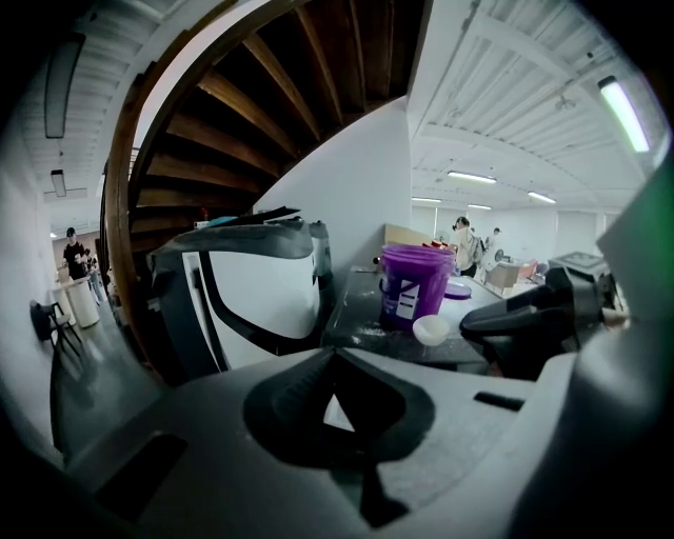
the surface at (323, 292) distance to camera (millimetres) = 1219
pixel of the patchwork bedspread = Not in view
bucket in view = Y
